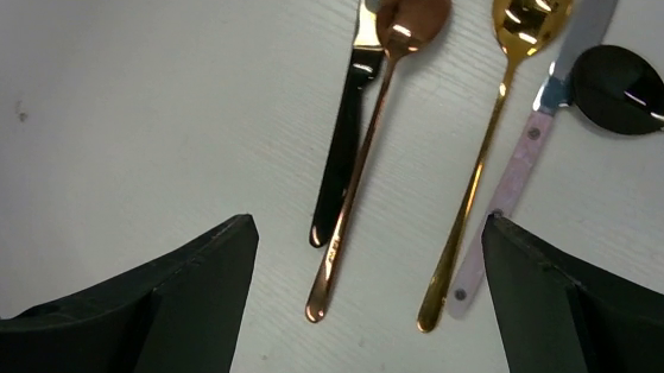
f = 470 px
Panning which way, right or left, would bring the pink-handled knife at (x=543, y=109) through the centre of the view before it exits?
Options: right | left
right

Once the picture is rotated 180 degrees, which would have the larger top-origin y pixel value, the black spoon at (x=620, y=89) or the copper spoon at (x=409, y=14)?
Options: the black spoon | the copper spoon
the copper spoon

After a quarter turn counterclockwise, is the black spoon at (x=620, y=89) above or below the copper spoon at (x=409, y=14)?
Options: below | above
above

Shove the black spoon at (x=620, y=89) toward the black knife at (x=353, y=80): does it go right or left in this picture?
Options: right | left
left

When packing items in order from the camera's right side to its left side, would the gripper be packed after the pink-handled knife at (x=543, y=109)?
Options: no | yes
yes

